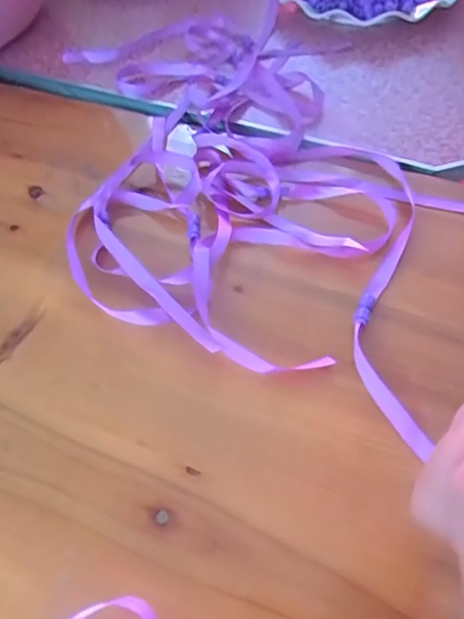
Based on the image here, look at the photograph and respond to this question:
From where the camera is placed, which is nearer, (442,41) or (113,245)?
(113,245)

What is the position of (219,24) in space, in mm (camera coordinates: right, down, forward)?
(-13, -292, 546)

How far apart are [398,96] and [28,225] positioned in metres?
0.326

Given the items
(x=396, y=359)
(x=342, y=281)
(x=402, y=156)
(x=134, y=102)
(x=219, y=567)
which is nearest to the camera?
(x=219, y=567)

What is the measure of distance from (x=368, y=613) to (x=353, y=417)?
0.295ft

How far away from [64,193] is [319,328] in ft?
0.706

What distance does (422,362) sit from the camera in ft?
0.969

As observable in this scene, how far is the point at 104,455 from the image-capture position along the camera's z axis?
26.4 centimetres

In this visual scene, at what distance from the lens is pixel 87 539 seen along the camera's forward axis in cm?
24.1

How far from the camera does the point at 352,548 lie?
0.239m

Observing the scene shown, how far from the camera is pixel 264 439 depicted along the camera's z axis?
27.0 cm

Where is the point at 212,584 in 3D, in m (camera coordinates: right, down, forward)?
(-0.008, 0.119, 0.228)

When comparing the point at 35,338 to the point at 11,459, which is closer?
the point at 11,459

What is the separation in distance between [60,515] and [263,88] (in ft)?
1.237

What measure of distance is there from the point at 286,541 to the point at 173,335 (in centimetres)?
12.2

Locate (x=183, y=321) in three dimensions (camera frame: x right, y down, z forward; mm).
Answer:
(-28, 7, 303)

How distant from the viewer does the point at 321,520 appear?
246 mm

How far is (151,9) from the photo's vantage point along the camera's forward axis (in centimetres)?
59.5

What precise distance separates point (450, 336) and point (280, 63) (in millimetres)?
331

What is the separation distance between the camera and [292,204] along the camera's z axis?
38.2 cm

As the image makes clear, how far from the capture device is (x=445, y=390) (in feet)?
0.931

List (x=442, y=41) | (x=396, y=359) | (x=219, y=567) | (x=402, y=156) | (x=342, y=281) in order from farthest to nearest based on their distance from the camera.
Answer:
1. (x=442, y=41)
2. (x=402, y=156)
3. (x=342, y=281)
4. (x=396, y=359)
5. (x=219, y=567)

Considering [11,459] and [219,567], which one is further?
[11,459]
